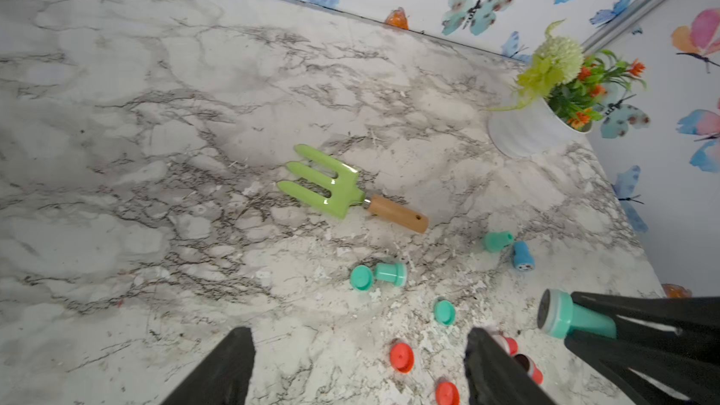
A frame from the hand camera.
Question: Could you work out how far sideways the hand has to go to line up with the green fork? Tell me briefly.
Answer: 1.0 centimeters left to line up with the green fork.

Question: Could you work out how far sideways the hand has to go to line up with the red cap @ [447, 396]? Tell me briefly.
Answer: 10.1 centimeters right to line up with the red cap @ [447, 396].

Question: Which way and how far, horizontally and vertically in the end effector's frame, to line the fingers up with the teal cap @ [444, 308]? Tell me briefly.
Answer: Shift 11.0 centimeters right and 21.0 centimeters down.

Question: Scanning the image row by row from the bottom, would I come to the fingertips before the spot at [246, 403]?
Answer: No.

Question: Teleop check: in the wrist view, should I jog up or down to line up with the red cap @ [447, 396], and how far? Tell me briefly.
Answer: I'd say 25.9 centimeters down.

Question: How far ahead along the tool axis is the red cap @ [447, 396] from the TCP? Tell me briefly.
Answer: Something like 11.9 centimeters.

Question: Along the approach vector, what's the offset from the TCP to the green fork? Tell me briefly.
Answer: About 24.9 centimeters, forward only.

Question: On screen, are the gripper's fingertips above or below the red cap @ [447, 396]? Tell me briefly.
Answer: In the frame, the gripper's fingertips are above the red cap @ [447, 396].

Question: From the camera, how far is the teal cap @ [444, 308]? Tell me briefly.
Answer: It's 35.6 centimeters away.

